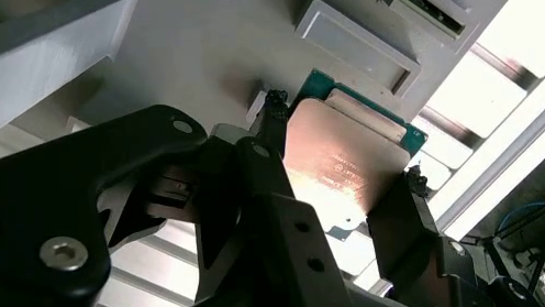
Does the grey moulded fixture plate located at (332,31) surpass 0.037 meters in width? nope
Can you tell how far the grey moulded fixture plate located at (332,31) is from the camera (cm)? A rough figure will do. 19 centimeters
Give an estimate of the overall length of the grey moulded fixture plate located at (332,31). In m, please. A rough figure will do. 0.06 meters
